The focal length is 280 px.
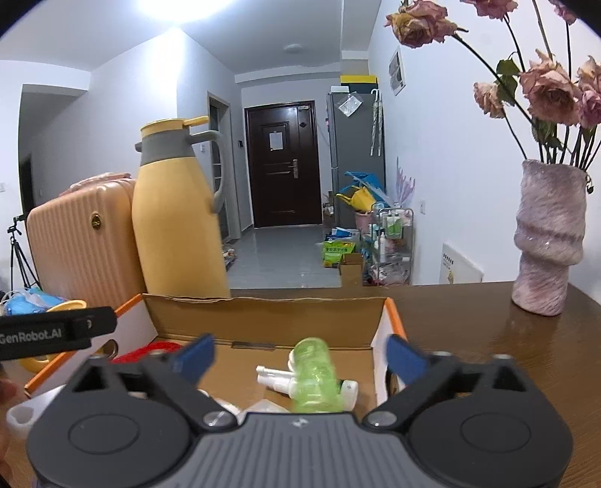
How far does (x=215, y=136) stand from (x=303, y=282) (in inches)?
88.26

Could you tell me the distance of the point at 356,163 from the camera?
2669mm

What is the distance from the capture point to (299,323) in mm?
322

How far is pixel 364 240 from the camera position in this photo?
2.471 m

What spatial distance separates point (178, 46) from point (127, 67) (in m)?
0.643

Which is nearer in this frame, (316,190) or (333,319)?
(333,319)

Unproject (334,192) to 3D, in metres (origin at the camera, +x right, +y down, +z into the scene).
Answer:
(0.345, -0.823, 2.832)

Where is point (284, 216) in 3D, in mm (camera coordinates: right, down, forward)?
(-285, -913, 4570)

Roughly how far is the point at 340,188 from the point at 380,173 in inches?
17.49

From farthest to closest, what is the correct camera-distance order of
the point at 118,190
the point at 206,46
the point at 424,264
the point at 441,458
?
the point at 206,46 → the point at 424,264 → the point at 118,190 → the point at 441,458

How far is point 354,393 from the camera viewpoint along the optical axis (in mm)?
221

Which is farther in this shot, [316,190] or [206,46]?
[316,190]

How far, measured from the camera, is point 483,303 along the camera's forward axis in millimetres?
392

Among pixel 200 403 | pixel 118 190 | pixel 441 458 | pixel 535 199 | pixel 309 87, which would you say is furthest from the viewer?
pixel 309 87

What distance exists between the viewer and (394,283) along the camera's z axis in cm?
200.0

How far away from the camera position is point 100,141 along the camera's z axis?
2.292 m

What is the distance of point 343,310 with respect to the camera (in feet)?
1.008

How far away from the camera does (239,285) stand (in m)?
2.638

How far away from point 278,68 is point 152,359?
474.7cm

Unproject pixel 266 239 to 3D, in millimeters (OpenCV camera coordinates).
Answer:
(-515, -466, 4053)

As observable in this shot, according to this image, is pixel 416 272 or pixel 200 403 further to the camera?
pixel 416 272

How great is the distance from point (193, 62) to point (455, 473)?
352.5 cm

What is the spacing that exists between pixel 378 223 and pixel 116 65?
3307 mm
